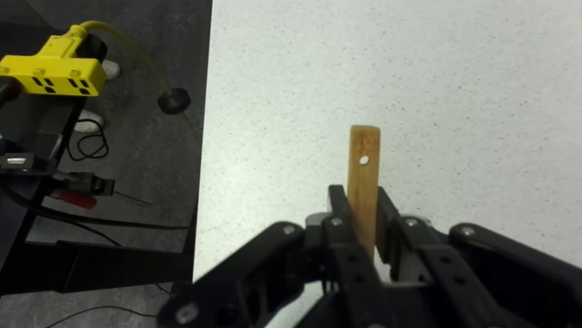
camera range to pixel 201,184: 13.7 inches.
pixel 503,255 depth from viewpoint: 4.2 inches.
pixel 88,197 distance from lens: 19.8 inches.
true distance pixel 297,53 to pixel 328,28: 2.0 inches.
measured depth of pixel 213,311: 3.3 inches.
